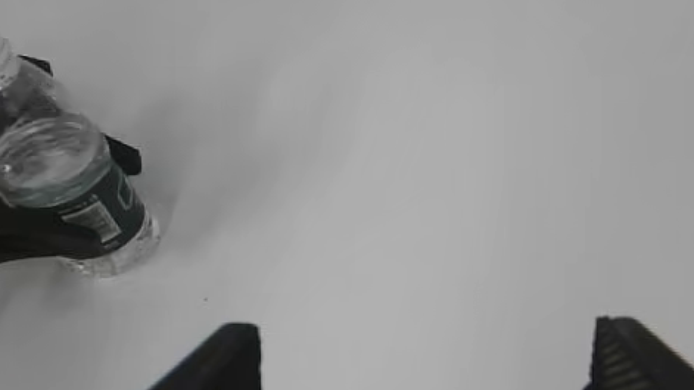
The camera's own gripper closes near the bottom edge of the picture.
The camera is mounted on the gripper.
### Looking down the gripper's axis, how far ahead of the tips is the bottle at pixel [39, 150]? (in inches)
Still 9.8 inches.

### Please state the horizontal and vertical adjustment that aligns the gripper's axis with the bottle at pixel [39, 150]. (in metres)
It's 0.189 metres to the left and 0.044 metres down in the gripper's frame.

